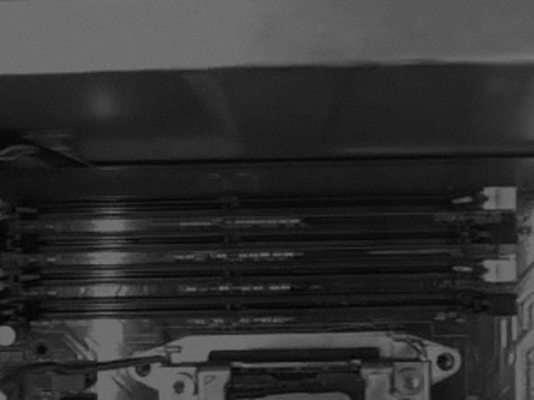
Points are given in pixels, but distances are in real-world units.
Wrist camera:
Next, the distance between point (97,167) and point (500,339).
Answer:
The segment joining point (97,167) and point (500,339) has a length of 5.4 inches.
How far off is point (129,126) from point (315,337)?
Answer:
The segment joining point (315,337) and point (129,126) has a length of 3.5 inches.
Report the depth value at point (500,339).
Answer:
From where the picture was taken, point (500,339) is about 8.3 inches away.
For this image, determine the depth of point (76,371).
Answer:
Measured from the camera, point (76,371) is 8.2 inches away.
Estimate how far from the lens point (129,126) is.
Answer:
Point (129,126) lies at roughly 6.7 inches from the camera.
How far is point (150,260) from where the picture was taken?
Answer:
Measured from the camera, point (150,260) is 8.4 inches away.
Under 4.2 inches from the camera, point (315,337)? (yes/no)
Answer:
No.
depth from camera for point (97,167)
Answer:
Point (97,167) sits 8.4 inches from the camera.
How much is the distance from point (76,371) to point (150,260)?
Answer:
A string stretched from point (76,371) to point (150,260) would measure 1.6 inches.
